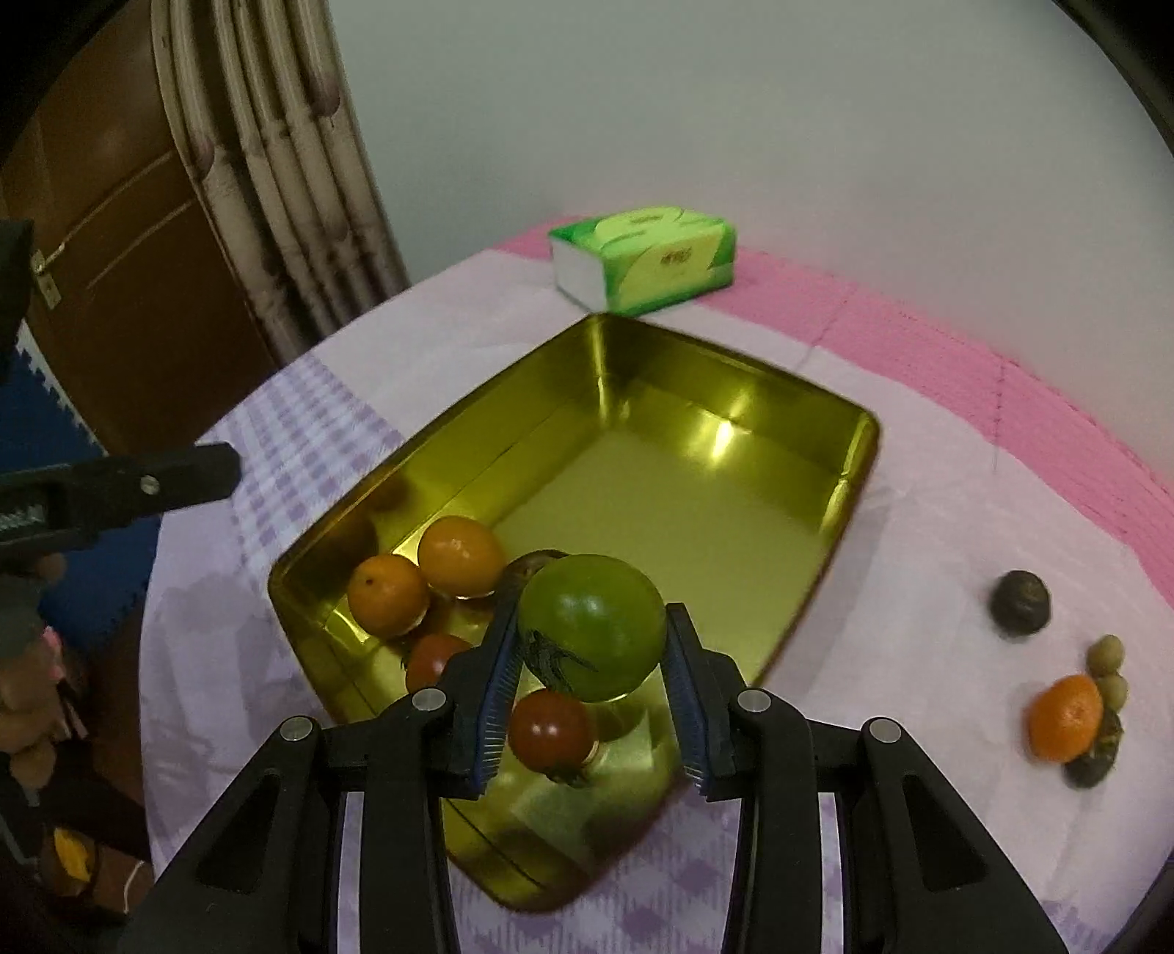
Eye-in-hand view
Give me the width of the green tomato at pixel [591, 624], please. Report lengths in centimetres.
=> 3.5cm
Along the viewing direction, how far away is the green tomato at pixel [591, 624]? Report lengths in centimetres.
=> 9.6cm
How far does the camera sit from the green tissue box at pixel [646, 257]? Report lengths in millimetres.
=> 304mm
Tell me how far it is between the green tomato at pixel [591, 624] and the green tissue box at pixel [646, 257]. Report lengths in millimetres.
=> 296mm
